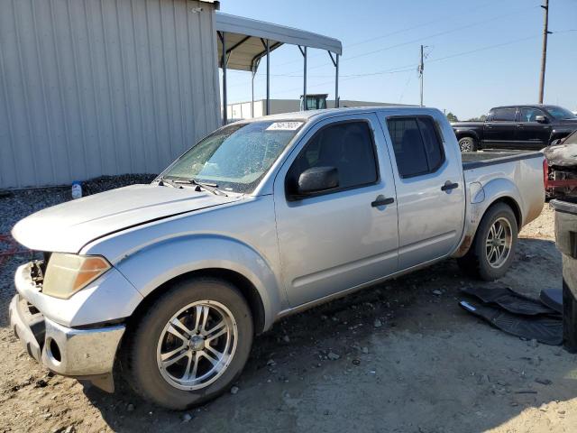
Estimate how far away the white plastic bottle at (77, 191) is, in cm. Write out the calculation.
Endpoints: (76, 181), (76, 198)
Physical span: about 27.8 cm
Span in the image = 198 - 181 = 17 px
Focal length: about 440 px
Distance from the camera = focal length * physical span / span in the image = 440 * 27.8 / 17 = 719.5 cm
